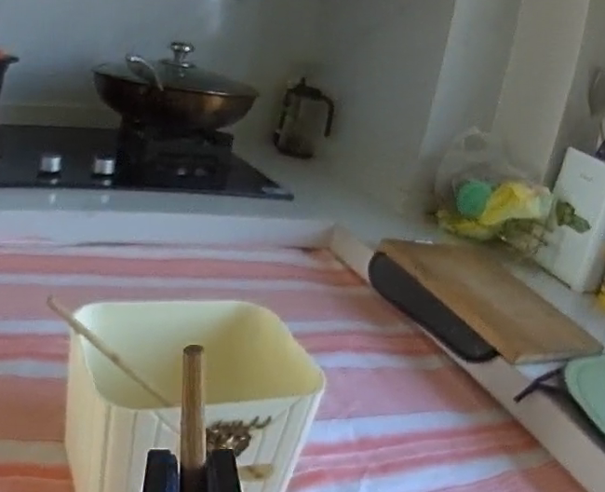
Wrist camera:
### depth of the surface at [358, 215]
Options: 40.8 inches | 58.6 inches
40.8 inches

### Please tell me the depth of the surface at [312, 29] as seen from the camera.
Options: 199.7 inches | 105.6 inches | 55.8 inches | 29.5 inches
55.8 inches

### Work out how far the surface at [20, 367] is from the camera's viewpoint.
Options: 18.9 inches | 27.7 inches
18.9 inches

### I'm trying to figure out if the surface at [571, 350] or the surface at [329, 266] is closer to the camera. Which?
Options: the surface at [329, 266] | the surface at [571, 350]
the surface at [571, 350]

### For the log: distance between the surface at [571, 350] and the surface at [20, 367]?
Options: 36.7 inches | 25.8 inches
25.8 inches

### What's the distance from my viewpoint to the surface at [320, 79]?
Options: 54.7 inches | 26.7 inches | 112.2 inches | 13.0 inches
54.7 inches

